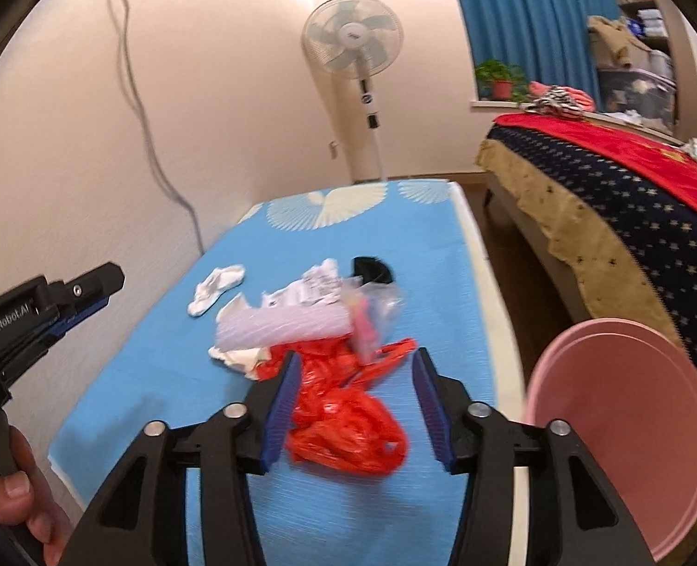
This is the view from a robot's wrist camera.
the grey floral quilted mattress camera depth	No grey floral quilted mattress in view
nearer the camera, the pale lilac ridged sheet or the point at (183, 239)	The pale lilac ridged sheet
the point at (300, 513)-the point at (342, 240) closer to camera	The point at (300, 513)
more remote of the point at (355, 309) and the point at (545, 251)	The point at (545, 251)
